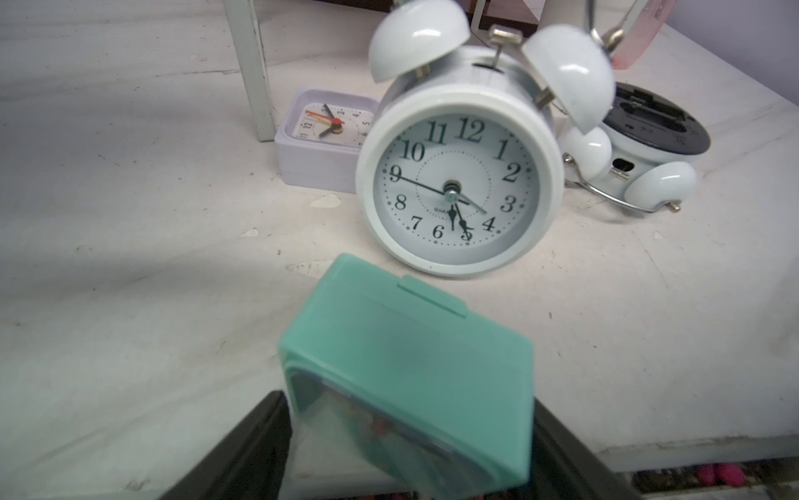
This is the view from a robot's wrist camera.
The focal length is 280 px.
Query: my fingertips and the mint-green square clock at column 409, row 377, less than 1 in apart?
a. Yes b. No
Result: b. No
